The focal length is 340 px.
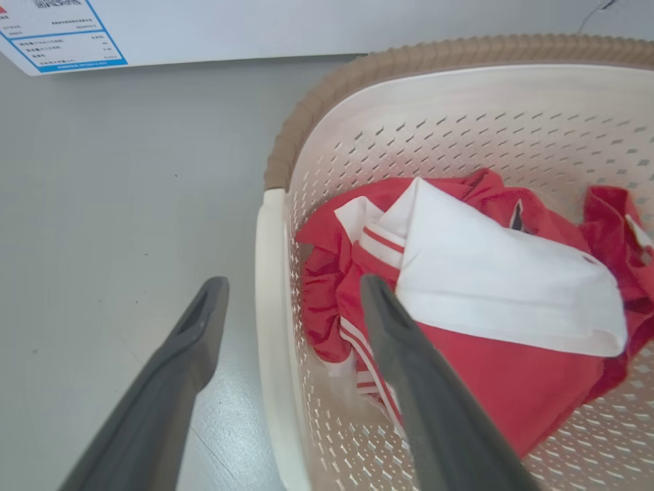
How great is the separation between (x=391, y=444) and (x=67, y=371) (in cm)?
24.2

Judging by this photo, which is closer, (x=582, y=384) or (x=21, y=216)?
(x=582, y=384)

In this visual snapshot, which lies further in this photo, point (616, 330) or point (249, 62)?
point (249, 62)

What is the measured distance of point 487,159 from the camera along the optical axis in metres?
0.247

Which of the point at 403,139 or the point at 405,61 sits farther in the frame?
the point at 403,139

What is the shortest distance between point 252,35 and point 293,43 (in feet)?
0.106

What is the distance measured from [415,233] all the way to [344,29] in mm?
164

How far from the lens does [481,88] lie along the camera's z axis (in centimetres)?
17.2

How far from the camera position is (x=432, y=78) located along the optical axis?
15.7 cm

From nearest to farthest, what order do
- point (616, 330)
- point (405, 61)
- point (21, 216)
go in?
point (405, 61)
point (616, 330)
point (21, 216)

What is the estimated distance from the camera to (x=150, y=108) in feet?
0.850

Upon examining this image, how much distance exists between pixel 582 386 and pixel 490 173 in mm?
149

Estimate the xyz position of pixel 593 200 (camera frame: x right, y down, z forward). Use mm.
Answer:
(203, -35, 264)

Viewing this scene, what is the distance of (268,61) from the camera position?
10.84 inches

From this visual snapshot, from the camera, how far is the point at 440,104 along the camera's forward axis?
7.02 inches

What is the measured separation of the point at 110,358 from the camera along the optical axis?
0.787 feet

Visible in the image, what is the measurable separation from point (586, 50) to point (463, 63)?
0.061 metres

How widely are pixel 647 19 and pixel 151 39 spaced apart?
38.3cm

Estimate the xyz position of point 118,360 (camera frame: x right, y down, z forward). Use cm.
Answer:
(-16.0, 8.8, 24.1)

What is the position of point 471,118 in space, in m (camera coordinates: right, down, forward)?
(0.082, -0.074, 0.195)

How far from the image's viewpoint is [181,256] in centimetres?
25.5

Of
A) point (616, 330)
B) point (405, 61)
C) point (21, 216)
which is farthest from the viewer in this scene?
point (21, 216)

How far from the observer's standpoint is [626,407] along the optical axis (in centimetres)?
24.6
